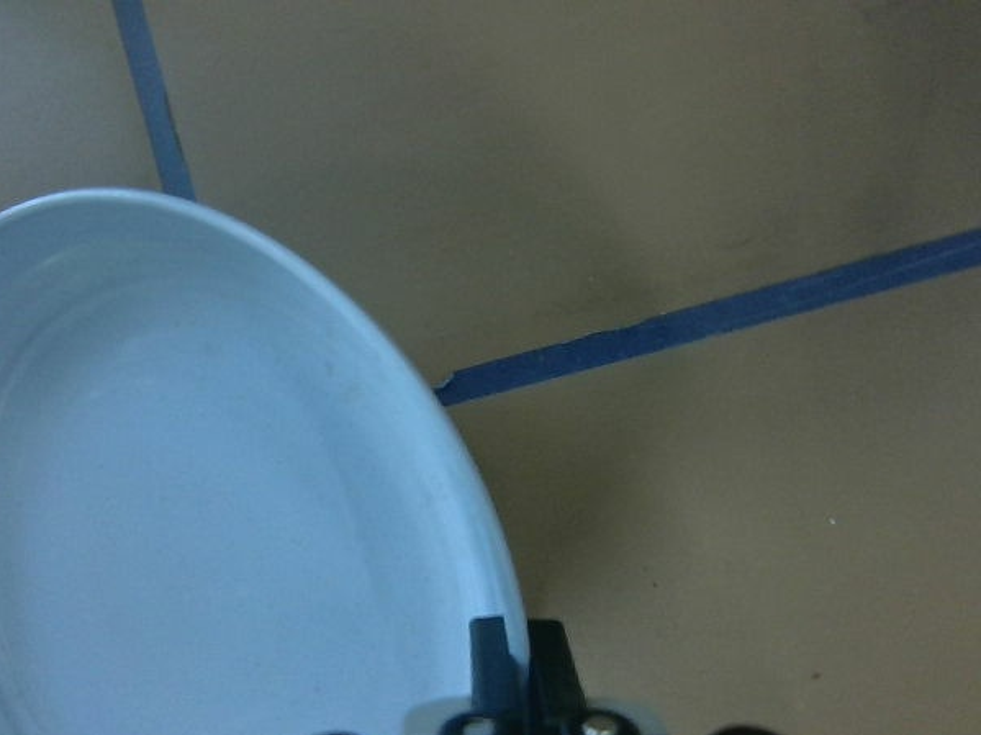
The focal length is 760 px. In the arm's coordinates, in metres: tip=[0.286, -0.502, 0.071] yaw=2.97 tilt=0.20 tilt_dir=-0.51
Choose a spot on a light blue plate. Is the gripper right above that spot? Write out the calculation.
Light blue plate: pixel (218, 547)
Spot straight below the gripper: (545, 578)
Offset right in the picture ≈ -0.089 m
Offset up in the picture ≈ 0.015 m
Picture right, in the arm's axes = (cos(yaw), sin(yaw)) = (cos(2.97), sin(2.97)) = (-0.985, 0.171)
Picture up, in the arm's axes = (-sin(yaw), cos(yaw)) = (-0.171, -0.985)
Move = offset right × picture right + offset up × picture up = -0.089 × (-0.985, 0.171) + 0.015 × (-0.171, -0.985) = (0.085, -0.030) m
New position = tip + move = (0.286, -0.502) + (0.085, -0.030) = (0.371, -0.532) m
Distance to move = √(0.085² + (-0.030)²) = 0.090 m
Lined up (within 0.02 m)? 0.090 ≥ 0.02, so no
